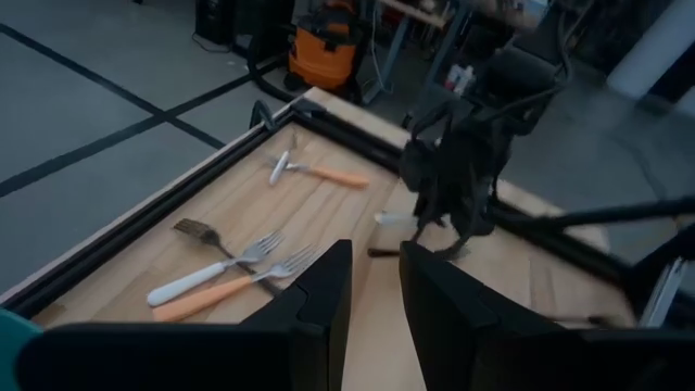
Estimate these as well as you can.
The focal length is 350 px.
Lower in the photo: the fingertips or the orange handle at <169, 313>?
the orange handle at <169, 313>
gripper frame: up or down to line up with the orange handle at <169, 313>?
down
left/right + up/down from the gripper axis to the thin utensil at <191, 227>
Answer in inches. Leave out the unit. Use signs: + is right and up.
[-8.5, -5.3]
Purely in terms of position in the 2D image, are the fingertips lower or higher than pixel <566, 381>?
higher
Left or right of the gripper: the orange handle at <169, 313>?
left
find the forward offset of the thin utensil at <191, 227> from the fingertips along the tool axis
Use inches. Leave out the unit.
12.5
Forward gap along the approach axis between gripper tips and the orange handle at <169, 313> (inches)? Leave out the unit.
8.3
